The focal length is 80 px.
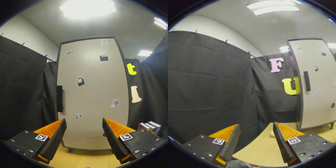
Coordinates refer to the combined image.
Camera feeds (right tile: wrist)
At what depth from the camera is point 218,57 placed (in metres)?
0.875

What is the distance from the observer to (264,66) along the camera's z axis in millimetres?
1418

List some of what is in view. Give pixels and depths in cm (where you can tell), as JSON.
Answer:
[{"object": "dark vertical handle", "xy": [307, 81], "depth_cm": 38.6}, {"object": "bench", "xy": [259, 149]}]

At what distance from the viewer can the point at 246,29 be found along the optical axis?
1.665 m

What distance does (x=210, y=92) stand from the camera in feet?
2.314

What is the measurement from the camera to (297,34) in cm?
163.6

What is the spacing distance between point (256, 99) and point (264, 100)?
13.7cm

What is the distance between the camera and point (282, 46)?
2630 mm

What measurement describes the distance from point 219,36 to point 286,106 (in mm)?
1979

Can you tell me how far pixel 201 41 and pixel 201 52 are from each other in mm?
232

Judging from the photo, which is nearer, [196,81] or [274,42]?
[196,81]

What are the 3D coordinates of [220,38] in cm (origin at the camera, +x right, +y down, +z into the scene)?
(-68.5, -110.1, 121.9)

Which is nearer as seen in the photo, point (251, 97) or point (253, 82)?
point (251, 97)

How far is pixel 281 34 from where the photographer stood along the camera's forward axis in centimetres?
184.6

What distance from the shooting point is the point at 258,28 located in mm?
1642

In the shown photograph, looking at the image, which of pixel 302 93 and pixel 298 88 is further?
pixel 298 88

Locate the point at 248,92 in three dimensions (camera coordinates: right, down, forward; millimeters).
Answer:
(-62, 154, 1172)

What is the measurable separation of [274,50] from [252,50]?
1.338 meters
